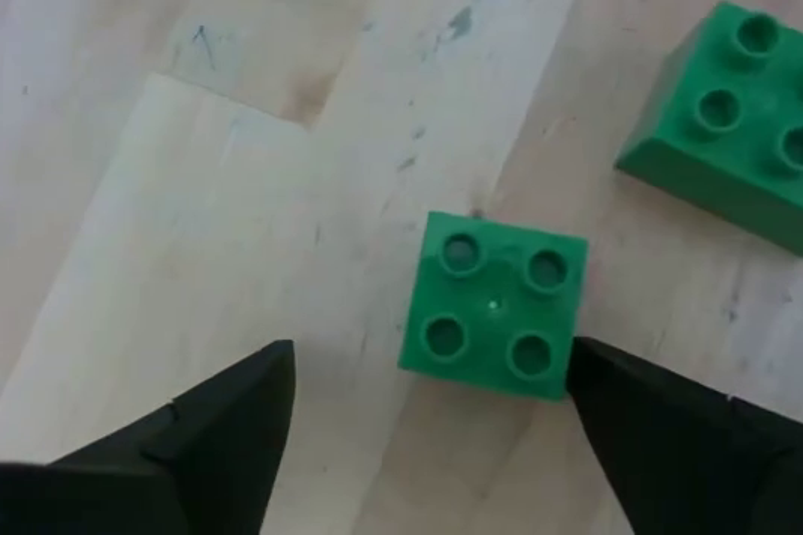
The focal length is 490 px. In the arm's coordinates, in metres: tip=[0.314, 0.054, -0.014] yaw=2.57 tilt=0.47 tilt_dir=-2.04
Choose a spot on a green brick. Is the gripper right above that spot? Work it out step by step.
Green brick: at (745, 143)
Going straight down, the gripper lands at: (430, 354)
Offset right in the picture: about 0.059 m
Offset up in the picture: about 0.041 m
Picture right, in the arm's axes = (cos(yaw), sin(yaw)) = (cos(2.57), sin(2.57)) = (-0.841, 0.541)
Picture up, in the arm's axes = (-sin(yaw), cos(yaw)) = (-0.541, -0.841)
Move = offset right * picture right + offset up * picture up = 0.059 * (-0.841, 0.541) + 0.041 * (-0.541, -0.841) = (-0.072, -0.003) m
New position = tip + move = (0.314, 0.054) + (-0.072, -0.003) = (0.242, 0.051) m
Length of the move = sqrt((-0.072)^2 + (-0.003)^2) = 0.072 m
Lined up (within 0.02 m)? 0.072 >= 0.02, so no
